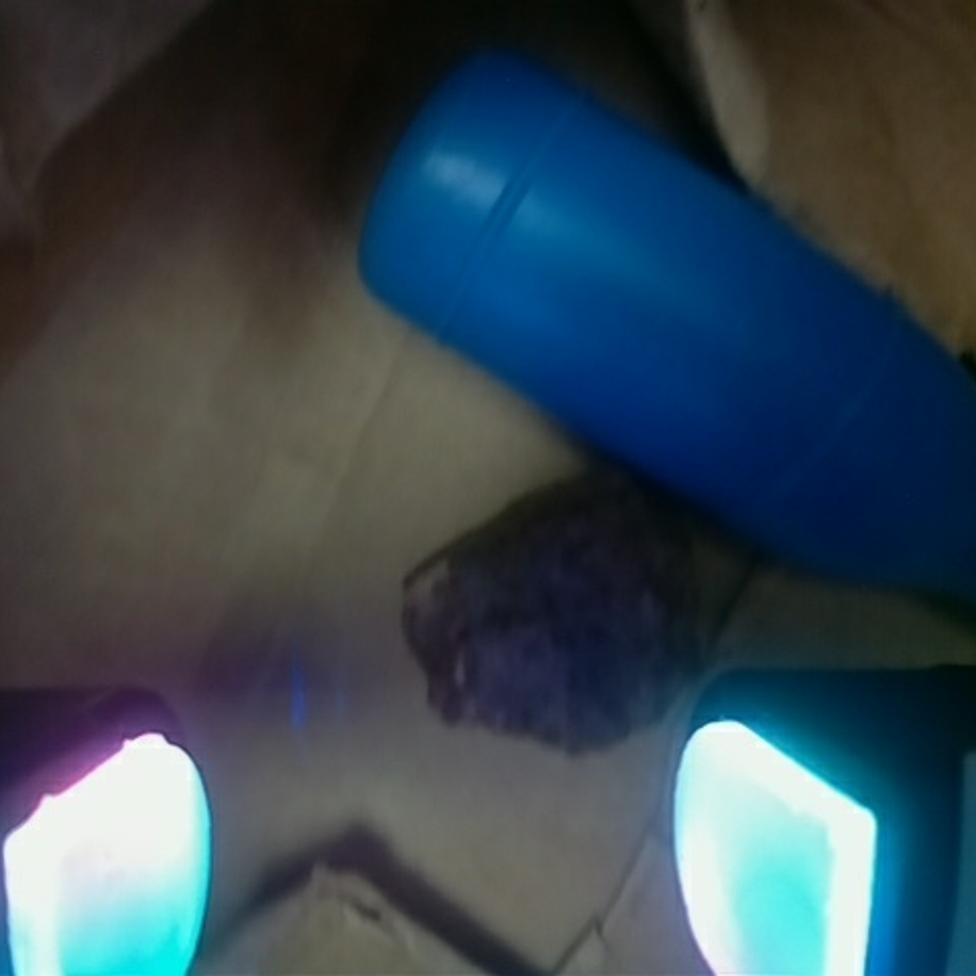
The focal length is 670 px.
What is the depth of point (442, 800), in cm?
10.0
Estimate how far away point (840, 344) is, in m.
0.07
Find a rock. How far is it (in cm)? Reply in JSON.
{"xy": [562, 608], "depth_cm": 8.2}
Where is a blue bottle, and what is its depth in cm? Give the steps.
Pixel: (712, 346)
Endpoints: (688, 495), (838, 265)
Size in the image = √((838 − 688)² + (495 − 265)²) = 275 px
True size ≈ 3.3 cm
Distance = focal length × true size / size in the image = 670 × 3.3 / 275 = 8.0 cm
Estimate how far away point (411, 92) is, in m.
0.10
